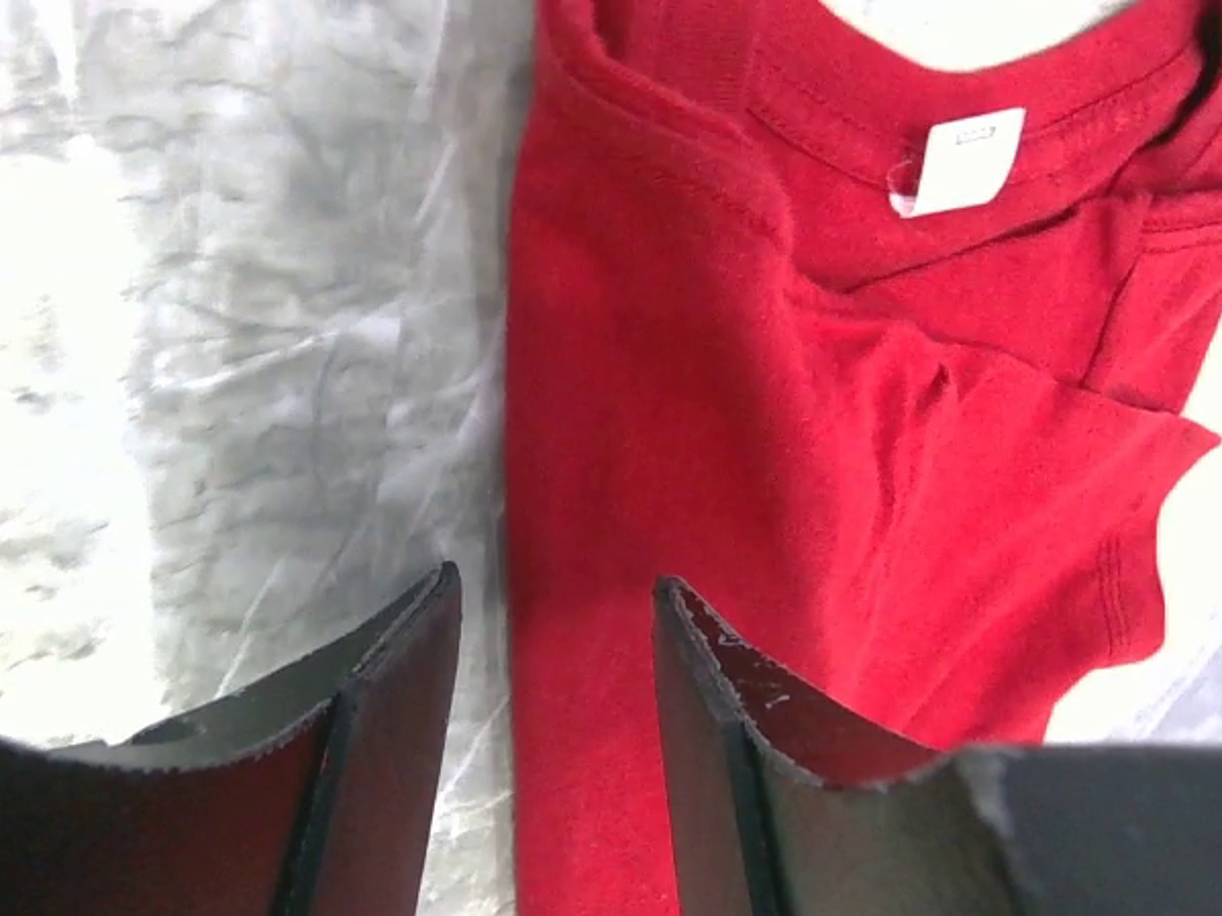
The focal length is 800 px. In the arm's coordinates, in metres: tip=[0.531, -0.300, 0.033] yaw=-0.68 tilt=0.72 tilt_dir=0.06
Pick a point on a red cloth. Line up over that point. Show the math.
Red cloth: pixel (900, 437)
Going straight down, the gripper lands at: (532, 570)
Error right in the image ≈ 0.076 m
Error up in the image ≈ 0.020 m
Image right, in the arm's axes = (cos(yaw), sin(yaw)) = (cos(-0.68), sin(-0.68)) = (0.778, -0.629)
Image up, in the arm's axes = (-sin(yaw), cos(yaw)) = (0.629, 0.778)
Move = error right × image right + error up × image up = 0.076 × (0.778, -0.629) + 0.020 × (0.629, 0.778) = (0.072, -0.032) m
Goal = tip + move = (0.531, -0.300) + (0.072, -0.032) = (0.603, -0.332) m
Distance to move = √(0.072² + (-0.032)²) = 0.079 m
Lined up before the move (within 0.02 m)? 0.079 ≥ 0.02, so no
